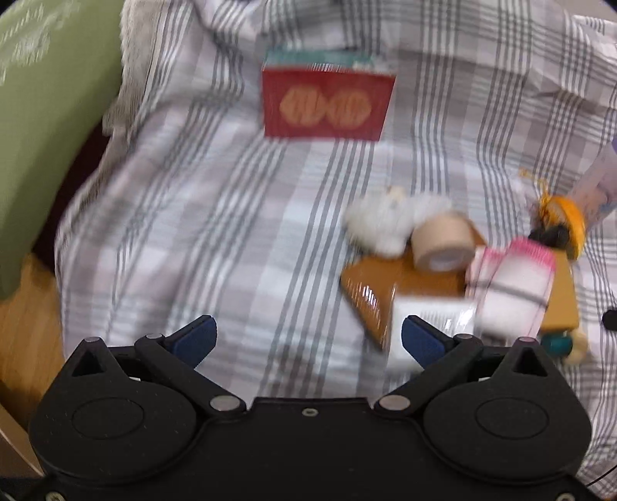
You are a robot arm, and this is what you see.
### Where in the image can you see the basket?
not in the image

### Can you see the brown leather pouch? Write 1 for yes and 0 for no.
1

### I want to know how far the tan tape roll is from the camera. (Unit: centimetres)
18.5 centimetres

